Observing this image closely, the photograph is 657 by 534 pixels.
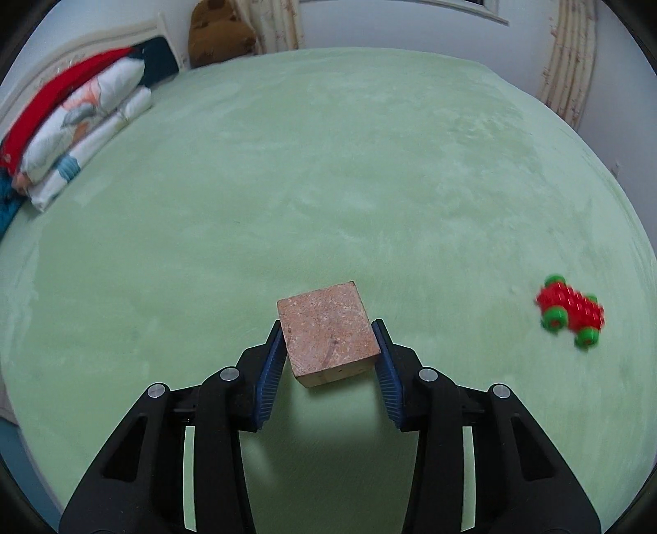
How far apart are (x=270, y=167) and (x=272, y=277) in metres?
0.139

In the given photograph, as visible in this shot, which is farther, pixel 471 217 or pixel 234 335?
pixel 471 217

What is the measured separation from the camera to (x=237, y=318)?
0.484ft

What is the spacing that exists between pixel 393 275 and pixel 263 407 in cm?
11.5

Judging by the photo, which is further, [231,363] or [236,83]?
[236,83]

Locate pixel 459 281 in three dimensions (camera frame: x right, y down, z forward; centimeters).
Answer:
(8.6, 0.9, 15.1)

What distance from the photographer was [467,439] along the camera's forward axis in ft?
0.305

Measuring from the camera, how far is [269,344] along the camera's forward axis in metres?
0.097

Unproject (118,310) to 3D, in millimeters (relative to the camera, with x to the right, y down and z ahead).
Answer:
(-179, 36, 156)

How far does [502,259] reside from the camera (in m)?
0.158

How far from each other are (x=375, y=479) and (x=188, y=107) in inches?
31.40

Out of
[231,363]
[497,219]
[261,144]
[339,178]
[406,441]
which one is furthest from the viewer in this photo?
[261,144]

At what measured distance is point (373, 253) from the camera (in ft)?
0.558

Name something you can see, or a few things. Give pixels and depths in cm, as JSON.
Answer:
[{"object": "brown wooden block", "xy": [327, 335], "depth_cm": 9.8}, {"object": "green bed", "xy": [370, 185], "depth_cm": 21.3}]

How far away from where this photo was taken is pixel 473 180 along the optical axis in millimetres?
213

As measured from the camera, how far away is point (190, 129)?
14.93 inches

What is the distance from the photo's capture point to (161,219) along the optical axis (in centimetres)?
21.8

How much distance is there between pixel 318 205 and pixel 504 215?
165mm
